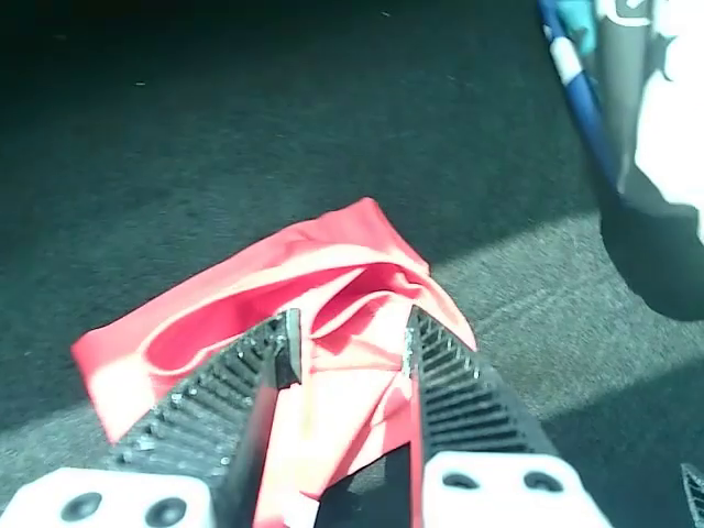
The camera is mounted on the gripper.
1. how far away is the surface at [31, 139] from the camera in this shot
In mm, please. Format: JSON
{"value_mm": 256}
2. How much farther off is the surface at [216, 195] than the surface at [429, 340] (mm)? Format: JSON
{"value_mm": 139}
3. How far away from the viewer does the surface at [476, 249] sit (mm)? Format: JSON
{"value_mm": 265}
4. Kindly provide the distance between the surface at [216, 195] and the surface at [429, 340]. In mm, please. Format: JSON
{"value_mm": 172}
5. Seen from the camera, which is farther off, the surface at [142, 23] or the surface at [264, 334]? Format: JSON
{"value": "surface at [142, 23]"}
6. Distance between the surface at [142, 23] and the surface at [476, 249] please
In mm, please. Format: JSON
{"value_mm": 212}
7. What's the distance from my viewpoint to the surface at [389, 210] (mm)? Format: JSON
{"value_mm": 264}
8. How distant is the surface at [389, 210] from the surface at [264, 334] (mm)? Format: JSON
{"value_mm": 153}
